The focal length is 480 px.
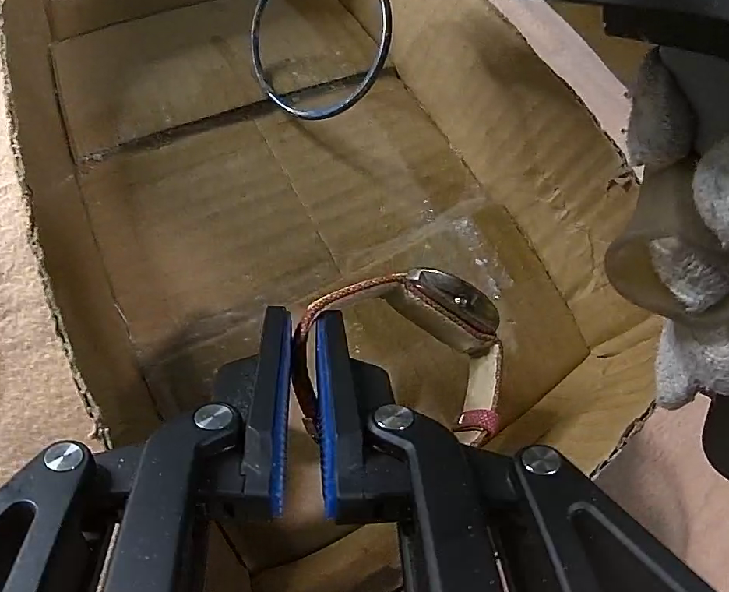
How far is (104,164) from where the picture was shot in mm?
161

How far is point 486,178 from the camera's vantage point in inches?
7.91

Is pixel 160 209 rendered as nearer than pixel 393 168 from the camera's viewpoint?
Yes

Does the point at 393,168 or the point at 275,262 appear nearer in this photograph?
the point at 275,262

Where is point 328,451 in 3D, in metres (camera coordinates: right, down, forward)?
(-0.006, 0.028, 0.083)

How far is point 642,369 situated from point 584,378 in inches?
1.28

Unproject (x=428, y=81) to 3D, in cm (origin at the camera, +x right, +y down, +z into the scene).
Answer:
(3.1, -9.6, 20.3)

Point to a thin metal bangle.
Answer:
(320, 33)

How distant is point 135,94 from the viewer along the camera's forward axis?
17.3 cm

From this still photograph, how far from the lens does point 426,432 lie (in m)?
0.084

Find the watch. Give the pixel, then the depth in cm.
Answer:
[445,304], 13.0 cm

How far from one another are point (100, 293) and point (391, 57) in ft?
0.561

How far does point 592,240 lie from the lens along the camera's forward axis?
171 millimetres

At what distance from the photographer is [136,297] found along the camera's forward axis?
0.492 feet

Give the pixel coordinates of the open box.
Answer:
(65, 146)

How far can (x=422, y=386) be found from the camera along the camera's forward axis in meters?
0.165

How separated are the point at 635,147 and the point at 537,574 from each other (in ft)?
0.268

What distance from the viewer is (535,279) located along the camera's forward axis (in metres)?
0.191

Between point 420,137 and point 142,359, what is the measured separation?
14.7cm

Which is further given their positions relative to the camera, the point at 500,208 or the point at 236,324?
the point at 500,208
